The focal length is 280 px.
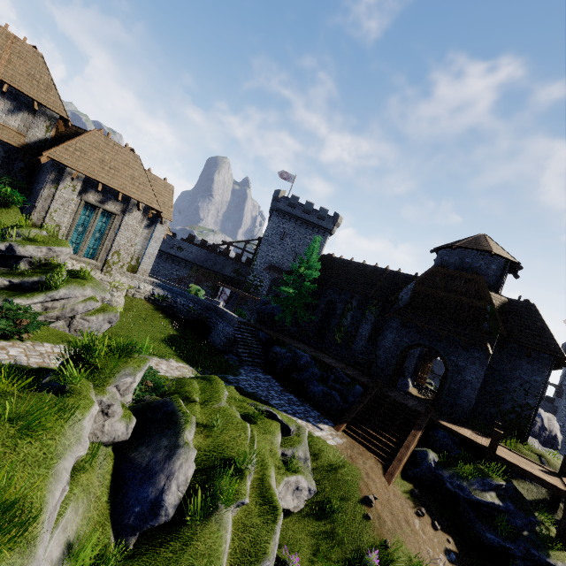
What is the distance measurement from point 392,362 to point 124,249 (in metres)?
20.4

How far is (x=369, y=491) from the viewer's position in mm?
11180

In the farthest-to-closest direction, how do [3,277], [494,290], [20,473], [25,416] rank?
1. [494,290]
2. [3,277]
3. [25,416]
4. [20,473]

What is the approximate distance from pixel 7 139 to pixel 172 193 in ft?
36.1

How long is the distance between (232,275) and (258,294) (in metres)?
5.58

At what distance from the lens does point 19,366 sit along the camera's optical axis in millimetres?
8539

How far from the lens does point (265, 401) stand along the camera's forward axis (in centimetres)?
1451

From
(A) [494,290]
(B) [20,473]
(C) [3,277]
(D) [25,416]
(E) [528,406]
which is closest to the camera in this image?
(B) [20,473]

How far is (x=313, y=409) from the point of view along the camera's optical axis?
15.9m

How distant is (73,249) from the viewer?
59.6 ft

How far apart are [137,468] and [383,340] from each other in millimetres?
17420

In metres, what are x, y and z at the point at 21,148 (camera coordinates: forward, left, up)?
(16.88, 15.58, 8.04)

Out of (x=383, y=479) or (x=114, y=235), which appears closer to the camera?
(x=383, y=479)

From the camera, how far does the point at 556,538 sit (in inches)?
468

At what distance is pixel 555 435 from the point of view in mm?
21938

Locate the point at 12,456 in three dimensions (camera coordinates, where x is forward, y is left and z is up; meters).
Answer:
(4.18, 3.99, -2.57)

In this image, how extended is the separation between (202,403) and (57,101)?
20.9m

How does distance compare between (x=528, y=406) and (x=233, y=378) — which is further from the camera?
(x=528, y=406)

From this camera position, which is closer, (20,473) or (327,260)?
(20,473)

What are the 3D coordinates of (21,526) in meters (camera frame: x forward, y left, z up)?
(3.51, 3.24, -3.02)

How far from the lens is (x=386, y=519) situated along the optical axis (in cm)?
1045

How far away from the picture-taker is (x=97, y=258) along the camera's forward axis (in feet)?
62.7

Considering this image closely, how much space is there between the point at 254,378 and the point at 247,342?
4.07 meters
